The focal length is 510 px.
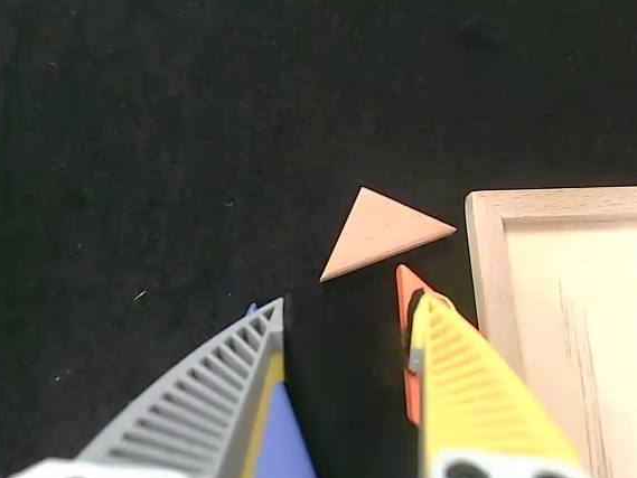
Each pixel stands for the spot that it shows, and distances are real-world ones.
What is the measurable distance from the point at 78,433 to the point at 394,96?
0.154m

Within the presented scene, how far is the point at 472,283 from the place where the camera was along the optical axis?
17.2 centimetres

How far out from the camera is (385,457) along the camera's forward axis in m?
0.158

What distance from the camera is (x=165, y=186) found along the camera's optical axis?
0.176m

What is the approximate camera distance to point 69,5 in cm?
19.2

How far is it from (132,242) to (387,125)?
0.322 feet

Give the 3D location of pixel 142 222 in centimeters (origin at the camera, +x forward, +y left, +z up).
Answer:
(17.3, 6.0, 0.6)

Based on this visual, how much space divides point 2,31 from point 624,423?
25.5 cm

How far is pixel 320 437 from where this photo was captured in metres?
0.158

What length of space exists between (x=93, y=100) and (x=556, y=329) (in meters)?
0.179

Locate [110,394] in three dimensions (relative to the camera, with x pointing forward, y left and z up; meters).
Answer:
(0.159, 0.065, -0.048)

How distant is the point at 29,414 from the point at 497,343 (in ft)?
0.483

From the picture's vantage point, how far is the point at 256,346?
0.370 feet

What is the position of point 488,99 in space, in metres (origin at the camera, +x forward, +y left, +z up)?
(0.189, -0.063, 0.052)

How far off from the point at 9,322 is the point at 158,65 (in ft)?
0.335

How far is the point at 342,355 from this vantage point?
16.5 cm

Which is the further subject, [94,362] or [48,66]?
[48,66]

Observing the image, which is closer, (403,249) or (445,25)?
(403,249)

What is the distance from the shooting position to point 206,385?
0.098 metres

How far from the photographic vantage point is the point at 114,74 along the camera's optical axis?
0.186 metres
